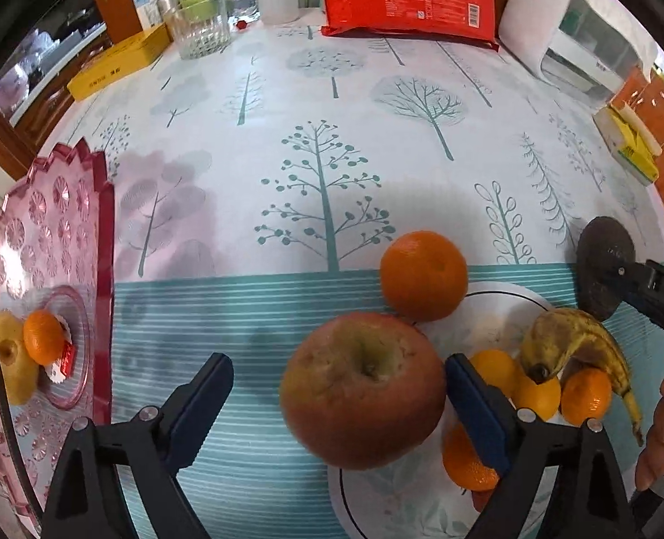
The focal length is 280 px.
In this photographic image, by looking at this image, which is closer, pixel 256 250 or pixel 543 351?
pixel 543 351

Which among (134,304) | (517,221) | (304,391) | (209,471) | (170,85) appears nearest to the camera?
(304,391)

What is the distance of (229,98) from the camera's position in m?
0.210

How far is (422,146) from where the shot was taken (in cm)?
19.0

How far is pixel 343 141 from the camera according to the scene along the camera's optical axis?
18.9cm

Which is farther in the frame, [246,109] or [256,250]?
[246,109]

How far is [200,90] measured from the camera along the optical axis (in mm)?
218

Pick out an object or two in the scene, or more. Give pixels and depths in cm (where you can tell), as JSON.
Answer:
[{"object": "pink tray", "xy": [50, 228]}, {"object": "white plate", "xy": [499, 305], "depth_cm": 14.9}, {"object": "browned banana", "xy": [580, 341]}, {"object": "apple", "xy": [363, 392], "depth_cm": 8.2}]

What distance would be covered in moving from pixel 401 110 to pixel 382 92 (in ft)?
0.102

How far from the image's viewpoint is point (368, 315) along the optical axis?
0.106m

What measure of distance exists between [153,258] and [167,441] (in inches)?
5.28

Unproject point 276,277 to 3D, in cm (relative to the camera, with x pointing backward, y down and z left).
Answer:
(-15.2, 0.4, 3.1)

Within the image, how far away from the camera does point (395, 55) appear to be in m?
0.248

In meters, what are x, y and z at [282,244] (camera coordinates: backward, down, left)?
(-0.159, -0.015, 0.029)

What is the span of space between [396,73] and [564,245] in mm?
231

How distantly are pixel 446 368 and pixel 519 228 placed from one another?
0.442 ft

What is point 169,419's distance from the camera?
0.061 m

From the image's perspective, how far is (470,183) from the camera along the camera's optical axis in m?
0.180
